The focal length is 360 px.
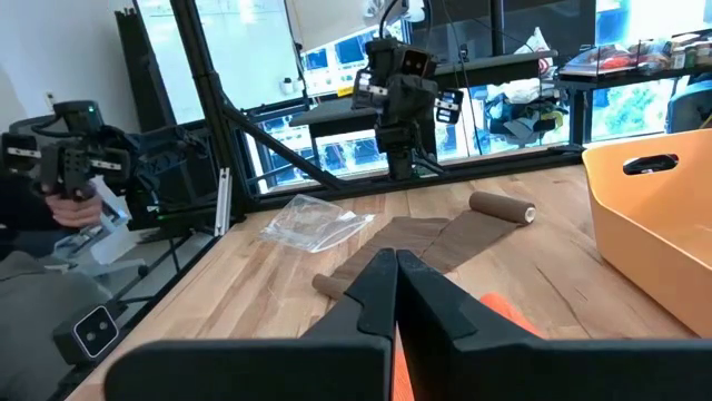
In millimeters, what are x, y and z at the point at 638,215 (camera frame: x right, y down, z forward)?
(324, 16, 419)

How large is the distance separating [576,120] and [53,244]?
318.6 centimetres

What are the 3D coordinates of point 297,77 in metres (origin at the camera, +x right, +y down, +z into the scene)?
(-0.566, -1.082, 3.115)

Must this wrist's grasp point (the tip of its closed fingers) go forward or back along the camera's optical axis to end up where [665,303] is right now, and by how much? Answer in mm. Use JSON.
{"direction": "forward", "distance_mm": 198}

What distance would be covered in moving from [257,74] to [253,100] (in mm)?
220

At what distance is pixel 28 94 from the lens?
2146mm

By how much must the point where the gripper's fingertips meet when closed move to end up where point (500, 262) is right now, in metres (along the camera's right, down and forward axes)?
(0.156, 0.055, 0.327)

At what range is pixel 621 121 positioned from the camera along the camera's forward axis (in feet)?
9.509

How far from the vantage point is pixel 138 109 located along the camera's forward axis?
8.365ft

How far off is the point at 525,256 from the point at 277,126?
2929 millimetres

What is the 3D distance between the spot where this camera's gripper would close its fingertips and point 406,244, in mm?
417

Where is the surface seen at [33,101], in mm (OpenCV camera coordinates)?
(-2006, -610, 2170)

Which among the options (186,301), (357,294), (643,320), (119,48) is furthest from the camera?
(119,48)

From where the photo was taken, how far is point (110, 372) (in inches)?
1.40

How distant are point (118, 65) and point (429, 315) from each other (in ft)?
10.490

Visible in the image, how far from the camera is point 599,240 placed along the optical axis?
15.51 inches

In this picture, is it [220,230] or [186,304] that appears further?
[220,230]

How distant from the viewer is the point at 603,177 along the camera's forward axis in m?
0.403

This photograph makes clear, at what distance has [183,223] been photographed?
0.818m

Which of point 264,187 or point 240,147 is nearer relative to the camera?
point 240,147

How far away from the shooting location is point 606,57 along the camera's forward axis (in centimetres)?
195.8

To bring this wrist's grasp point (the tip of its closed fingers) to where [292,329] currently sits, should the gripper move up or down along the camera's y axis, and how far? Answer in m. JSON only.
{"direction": "down", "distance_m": 0.118}

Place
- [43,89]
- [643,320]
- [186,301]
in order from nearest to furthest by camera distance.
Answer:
[643,320], [186,301], [43,89]

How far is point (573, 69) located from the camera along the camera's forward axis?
2.111 meters

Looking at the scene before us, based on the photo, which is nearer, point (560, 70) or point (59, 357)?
point (59, 357)

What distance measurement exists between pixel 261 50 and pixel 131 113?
1.091 metres

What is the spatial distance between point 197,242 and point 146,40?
2330 mm
